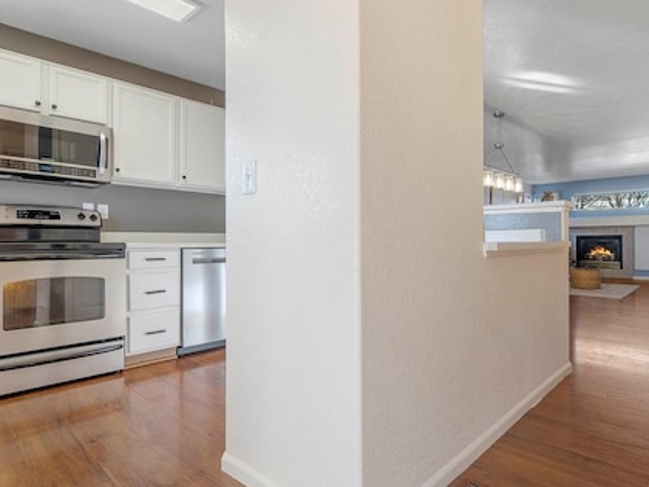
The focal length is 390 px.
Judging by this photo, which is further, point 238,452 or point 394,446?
point 238,452

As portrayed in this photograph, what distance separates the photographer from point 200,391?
102 inches

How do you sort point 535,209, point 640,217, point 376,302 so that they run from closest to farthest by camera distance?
point 376,302
point 535,209
point 640,217

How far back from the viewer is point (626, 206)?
880cm

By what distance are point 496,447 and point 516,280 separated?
804 mm

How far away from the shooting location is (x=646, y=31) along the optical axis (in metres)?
2.64

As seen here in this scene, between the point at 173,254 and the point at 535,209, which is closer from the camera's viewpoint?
the point at 535,209

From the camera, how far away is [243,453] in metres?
1.61

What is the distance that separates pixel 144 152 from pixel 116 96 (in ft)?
1.46

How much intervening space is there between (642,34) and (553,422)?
2908mm

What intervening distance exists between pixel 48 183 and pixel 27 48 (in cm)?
96

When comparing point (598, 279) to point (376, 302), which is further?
point (598, 279)

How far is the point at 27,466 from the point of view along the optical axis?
1.83 metres

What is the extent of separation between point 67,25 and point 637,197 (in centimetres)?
1091

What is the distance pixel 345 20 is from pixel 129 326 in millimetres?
2763

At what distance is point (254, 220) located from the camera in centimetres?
155

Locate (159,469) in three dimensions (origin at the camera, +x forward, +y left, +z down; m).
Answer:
(1.73, 0.66, 0.93)

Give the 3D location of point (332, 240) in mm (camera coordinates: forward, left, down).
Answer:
(1218, -36, -9)

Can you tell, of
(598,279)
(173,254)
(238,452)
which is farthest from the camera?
(598,279)

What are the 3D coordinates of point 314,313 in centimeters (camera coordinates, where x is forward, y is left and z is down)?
(129, 2, 23)

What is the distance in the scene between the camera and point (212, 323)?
3538 millimetres

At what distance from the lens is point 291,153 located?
138 cm

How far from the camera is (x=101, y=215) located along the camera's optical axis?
11.5ft
